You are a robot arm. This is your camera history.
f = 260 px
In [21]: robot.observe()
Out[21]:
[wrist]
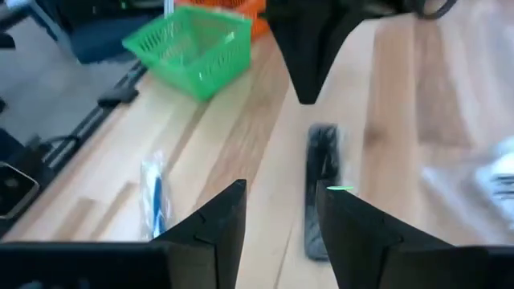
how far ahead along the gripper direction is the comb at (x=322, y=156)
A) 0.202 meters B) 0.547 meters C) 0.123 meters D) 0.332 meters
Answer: C
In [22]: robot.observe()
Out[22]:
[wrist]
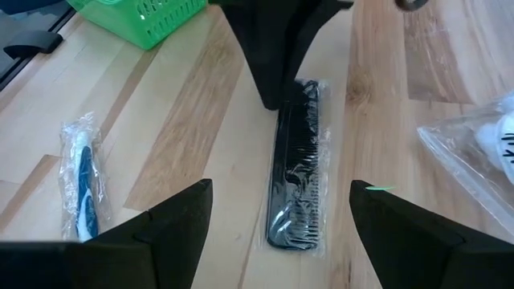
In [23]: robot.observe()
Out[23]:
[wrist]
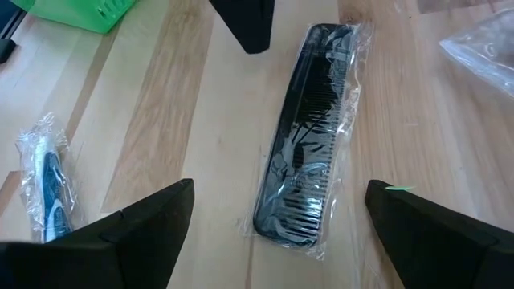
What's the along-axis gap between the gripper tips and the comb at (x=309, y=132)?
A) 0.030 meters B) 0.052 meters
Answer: A
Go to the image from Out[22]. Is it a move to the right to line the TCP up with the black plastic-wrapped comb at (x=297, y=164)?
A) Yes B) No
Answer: A
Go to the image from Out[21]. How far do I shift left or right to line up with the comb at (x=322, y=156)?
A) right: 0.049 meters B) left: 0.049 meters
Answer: A
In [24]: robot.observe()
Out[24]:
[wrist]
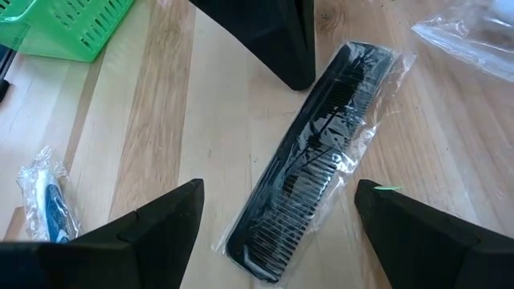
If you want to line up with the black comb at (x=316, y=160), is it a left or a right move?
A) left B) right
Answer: B
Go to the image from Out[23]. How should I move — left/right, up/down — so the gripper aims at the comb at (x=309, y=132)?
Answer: right: 0.016 meters, then up: 0.016 meters
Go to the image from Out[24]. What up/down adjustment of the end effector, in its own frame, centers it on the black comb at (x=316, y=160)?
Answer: up: 0.006 meters
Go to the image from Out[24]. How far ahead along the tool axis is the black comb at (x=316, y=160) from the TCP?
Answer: 0.017 meters
